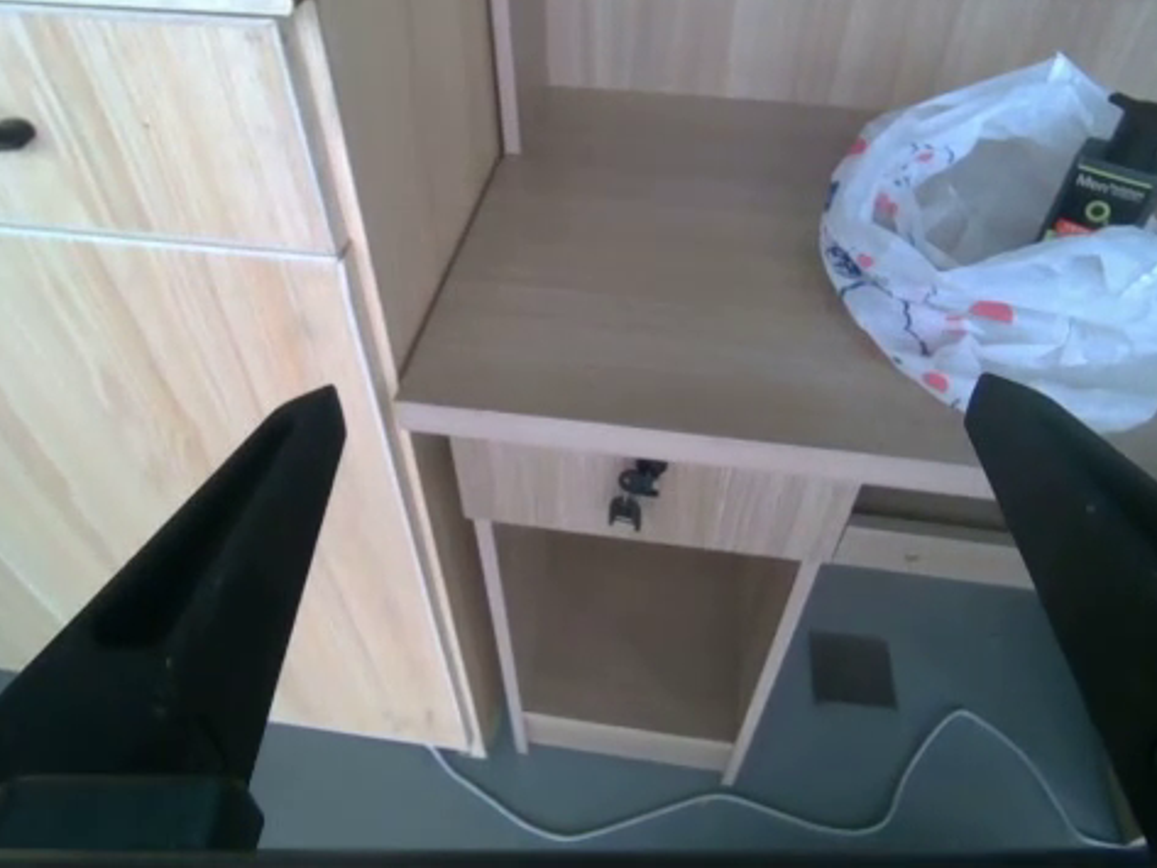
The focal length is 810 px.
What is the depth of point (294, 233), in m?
0.441
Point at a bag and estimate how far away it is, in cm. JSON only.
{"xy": [1075, 316], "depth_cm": 47.6}
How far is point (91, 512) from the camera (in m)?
0.682
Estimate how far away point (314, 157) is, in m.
0.409
